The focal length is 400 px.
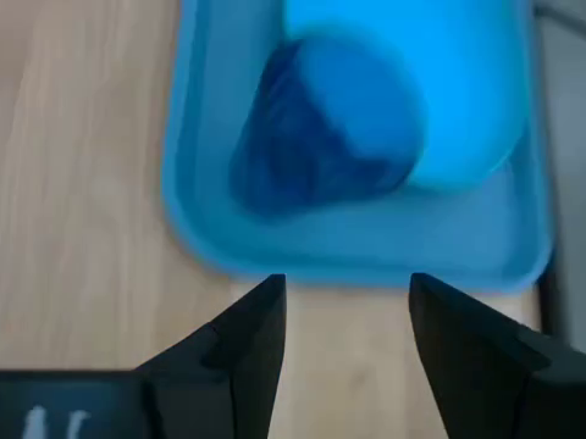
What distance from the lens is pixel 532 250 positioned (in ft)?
1.206

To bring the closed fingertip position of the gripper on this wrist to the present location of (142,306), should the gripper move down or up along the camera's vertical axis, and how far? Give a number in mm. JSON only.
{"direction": "down", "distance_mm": 35}

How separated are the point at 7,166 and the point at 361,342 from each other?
25.9 centimetres

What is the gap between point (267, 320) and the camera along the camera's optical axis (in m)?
0.079

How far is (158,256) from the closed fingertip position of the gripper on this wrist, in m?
0.176

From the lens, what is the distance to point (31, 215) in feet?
0.763

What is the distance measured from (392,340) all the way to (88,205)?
23.8 centimetres

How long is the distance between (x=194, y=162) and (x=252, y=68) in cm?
9.1

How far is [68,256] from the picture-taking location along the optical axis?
236 millimetres

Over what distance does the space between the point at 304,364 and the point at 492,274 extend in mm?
202

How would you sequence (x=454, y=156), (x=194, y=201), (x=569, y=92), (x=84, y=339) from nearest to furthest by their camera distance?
(x=84, y=339)
(x=194, y=201)
(x=454, y=156)
(x=569, y=92)

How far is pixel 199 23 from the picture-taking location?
0.290 meters

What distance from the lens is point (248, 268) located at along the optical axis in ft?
0.873

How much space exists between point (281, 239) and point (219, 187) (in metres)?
0.058

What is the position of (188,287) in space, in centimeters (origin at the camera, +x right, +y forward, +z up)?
(-6.7, 25.7, -4.4)

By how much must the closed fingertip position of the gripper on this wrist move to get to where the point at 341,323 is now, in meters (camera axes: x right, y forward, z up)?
(0.022, 0.186, -0.059)

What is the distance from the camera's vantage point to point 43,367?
0.728 feet

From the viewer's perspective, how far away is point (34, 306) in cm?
22.5

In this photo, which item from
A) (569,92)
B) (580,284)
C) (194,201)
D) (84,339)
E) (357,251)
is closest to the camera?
(84,339)

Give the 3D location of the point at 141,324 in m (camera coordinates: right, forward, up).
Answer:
(-0.093, 0.243, -0.065)

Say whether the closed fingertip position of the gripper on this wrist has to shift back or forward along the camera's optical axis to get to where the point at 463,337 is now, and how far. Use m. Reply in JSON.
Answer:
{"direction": "back", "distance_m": 0.035}

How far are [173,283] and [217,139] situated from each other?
10.5 cm

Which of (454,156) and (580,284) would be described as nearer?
(454,156)

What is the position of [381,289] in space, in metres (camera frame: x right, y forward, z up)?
(0.071, 0.313, -0.056)

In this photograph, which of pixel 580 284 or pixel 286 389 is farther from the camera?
pixel 580 284

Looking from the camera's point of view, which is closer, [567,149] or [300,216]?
[300,216]

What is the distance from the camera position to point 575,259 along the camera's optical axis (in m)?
1.697
